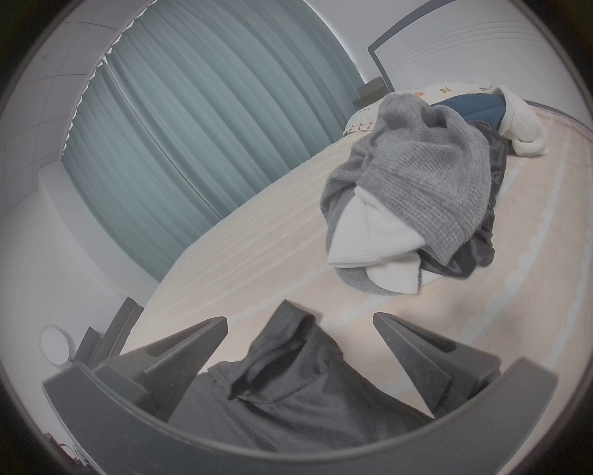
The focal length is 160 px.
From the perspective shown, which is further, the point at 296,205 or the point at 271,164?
the point at 271,164

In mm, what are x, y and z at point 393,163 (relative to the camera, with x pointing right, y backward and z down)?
(66, -94, -51)

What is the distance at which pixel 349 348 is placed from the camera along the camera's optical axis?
0.122 meters

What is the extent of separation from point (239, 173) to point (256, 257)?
44.44 inches

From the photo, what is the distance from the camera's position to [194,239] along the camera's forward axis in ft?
5.077

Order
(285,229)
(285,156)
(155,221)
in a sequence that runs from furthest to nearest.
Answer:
1. (155,221)
2. (285,156)
3. (285,229)

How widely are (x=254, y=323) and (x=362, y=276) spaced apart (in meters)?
0.161

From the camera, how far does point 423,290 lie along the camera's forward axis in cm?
11.9

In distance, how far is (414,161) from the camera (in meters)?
0.088

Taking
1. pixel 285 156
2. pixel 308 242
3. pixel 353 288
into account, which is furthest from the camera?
pixel 285 156

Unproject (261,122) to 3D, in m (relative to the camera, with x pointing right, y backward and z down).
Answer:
(-0.270, -1.054, -0.881)

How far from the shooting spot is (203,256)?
66.1 centimetres

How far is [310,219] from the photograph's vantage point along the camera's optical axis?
0.336m

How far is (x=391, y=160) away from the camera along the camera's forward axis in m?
0.095

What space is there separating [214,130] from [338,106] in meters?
1.018

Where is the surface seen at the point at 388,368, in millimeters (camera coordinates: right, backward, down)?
(72, -92, 102)

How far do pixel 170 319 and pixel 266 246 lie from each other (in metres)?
0.398

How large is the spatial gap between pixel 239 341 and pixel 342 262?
0.597ft

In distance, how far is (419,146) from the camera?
8.4 centimetres

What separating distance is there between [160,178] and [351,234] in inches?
70.32

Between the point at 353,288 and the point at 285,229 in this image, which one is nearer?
the point at 353,288

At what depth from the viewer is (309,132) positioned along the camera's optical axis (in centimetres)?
112.9

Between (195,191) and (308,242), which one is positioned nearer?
(308,242)
